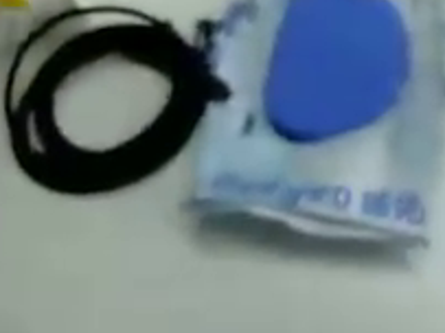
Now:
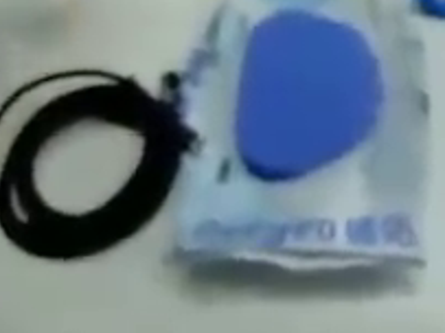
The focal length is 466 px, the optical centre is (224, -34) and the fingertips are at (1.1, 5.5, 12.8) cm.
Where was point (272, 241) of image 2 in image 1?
[288, 202]
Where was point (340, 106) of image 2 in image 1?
[369, 77]
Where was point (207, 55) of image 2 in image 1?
[245, 8]
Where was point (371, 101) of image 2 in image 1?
[399, 78]
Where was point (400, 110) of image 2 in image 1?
[426, 91]
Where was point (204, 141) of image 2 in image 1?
[232, 92]
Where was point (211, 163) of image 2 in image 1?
[236, 115]
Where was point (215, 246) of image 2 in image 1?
[231, 199]
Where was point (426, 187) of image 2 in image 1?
[442, 169]
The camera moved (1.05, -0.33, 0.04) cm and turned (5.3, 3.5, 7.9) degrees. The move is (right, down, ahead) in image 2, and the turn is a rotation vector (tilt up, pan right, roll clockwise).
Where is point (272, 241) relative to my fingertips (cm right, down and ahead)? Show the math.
Same point in image 1: (288, 202)
Lens distortion: too large to triangulate
Estimated depth: about 15.5 cm
Right of the camera: about 1.9 cm
Down from the camera: about 10.5 cm
From the fingertips = (right, down, depth) - fingertips = (1.9, 10.5, 15.5) - (1.1, 5.5, 12.8) = (0.8, 5.0, 2.7) cm
If I closed now, would that point be between the fingertips? no
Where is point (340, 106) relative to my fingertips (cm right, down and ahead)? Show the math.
Same point in image 1: (369, 77)
Lens distortion: too large to triangulate
Estimated depth: about 21.7 cm
Right of the camera: about 5.7 cm
Down from the camera: about 6.9 cm
From the fingertips = (right, down, depth) - fingertips = (5.7, 6.9, 21.7) - (1.1, 5.5, 12.8) = (4.6, 1.4, 8.9) cm
If I closed now, would that point be between the fingertips? no
